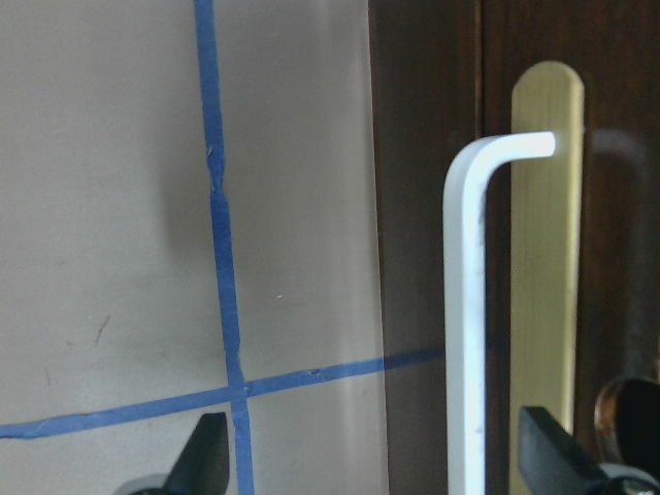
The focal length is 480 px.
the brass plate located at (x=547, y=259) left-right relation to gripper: right
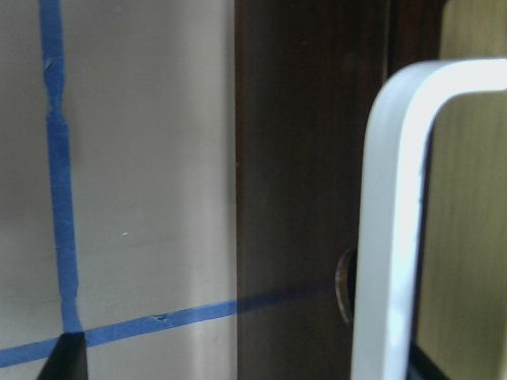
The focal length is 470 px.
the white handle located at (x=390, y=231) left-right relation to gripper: right
